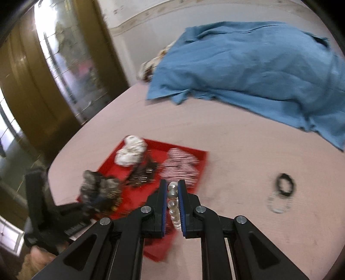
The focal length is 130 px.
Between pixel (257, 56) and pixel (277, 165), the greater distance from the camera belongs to pixel (257, 56).
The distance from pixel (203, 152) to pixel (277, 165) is 19.1 centimeters.
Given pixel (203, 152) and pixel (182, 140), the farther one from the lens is pixel (182, 140).
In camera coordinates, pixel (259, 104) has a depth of 37.6 centimeters.
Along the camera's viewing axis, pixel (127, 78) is 108.7 centimeters out.
